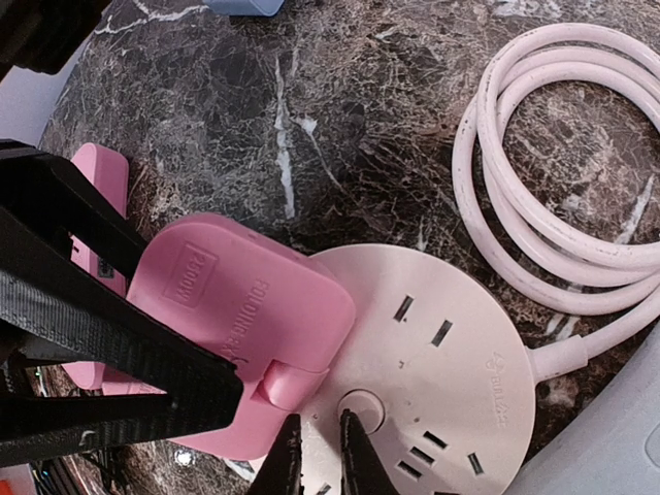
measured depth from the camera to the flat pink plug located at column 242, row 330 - 8.2 cm.
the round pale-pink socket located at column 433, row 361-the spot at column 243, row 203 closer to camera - The round pale-pink socket located at column 433, row 361.
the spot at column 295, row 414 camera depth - 8.9 cm.
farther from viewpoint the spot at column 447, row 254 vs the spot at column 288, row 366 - The spot at column 447, row 254.
